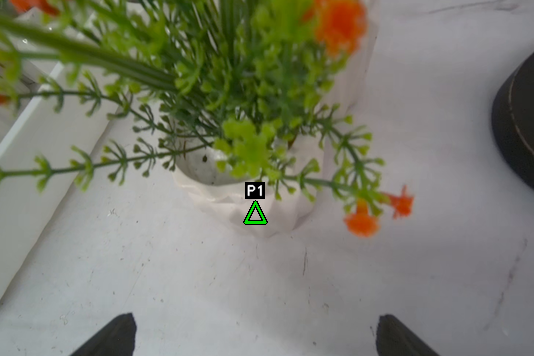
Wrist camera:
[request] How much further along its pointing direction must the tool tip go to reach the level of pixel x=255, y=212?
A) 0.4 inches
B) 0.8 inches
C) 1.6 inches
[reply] C
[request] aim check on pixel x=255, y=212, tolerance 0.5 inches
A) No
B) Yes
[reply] A
